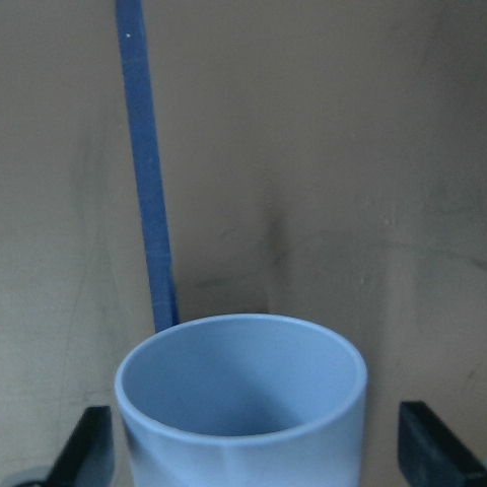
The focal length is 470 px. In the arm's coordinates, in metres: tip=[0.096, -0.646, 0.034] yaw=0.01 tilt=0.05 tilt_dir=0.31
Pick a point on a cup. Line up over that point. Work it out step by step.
Cup: at (231, 388)
Going straight down, the gripper lands at: (252, 414)
Gap right in the image ≈ -0.005 m
Gap up in the image ≈ 0.001 m
Image right, in the arm's axes = (cos(yaw), sin(yaw)) = (cos(0.01), sin(0.01)) = (1.000, 0.010)
Image up, in the arm's axes = (-sin(yaw), cos(yaw)) = (-0.010, 1.000)
Move = gap right × image right + gap up × image up = -0.005 × (1.000, 0.010) + 0.001 × (-0.010, 1.000) = (-0.005, 0.001) m
Goal = tip + move = (0.096, -0.646) + (-0.005, 0.001) = (0.091, -0.645) m
Distance to move = √((-0.005)² + 0.001²) = 0.005 m
Lined up to begin with (within 0.02 m)? 0.005 < 0.02, so yes
